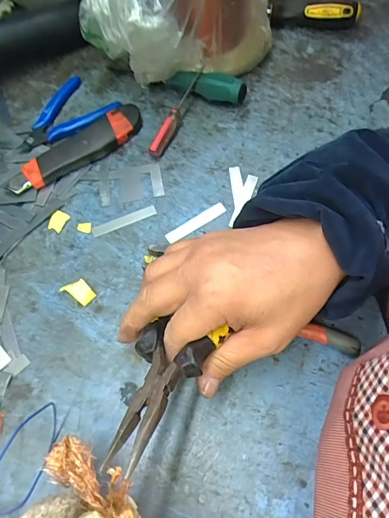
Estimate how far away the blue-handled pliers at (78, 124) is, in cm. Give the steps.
Edges: (24, 150), (121, 104)
Physical size across the line of sight ≈ 12.3 cm
Size in pixels = √((121 − 24)² + (150 − 104)²) = 107 px
Focal length ≈ 390 px
Distance from the camera = focal length × physical size / size in pixels = 390 × 12.3 / 107 = 44.8 cm
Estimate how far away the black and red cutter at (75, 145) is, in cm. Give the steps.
Edges: (11, 191), (140, 114)
Physical size across the line of sight ≈ 16.3 cm
Size in pixels = √((140 − 11)² + (191 − 114)²) = 150 px
Distance from the camera = focal length × physical size / size in pixels = 390 × 16.3 / 150 = 42.4 cm
